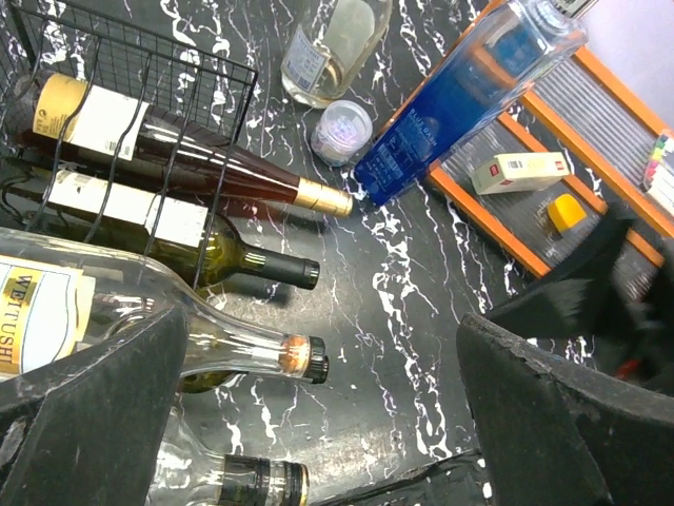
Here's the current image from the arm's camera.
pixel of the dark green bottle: (172,226)
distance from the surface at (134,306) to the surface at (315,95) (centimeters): 37
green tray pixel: not in view
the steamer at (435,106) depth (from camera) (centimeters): no steamer in this image
